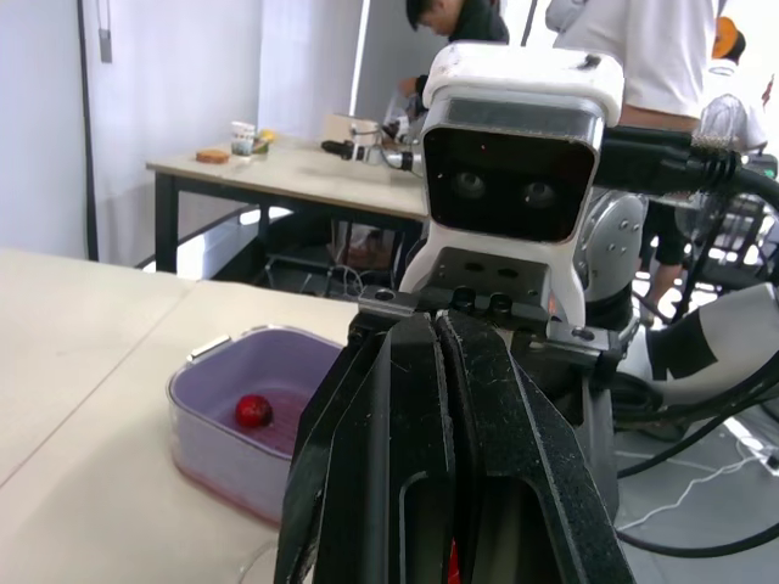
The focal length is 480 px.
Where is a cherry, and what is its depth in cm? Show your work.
Pixel: (252, 410)
Opposite edges: (235, 411), (272, 411)
Size in the image = 272 - 235 = 37 px
Real size ≈ 2.9 cm
Depth = focal length * real size / size in the image = 480 * 2.9 / 37 = 37.6 cm
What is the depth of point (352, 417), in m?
0.07
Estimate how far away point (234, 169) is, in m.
1.21
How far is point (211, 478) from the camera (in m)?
0.33
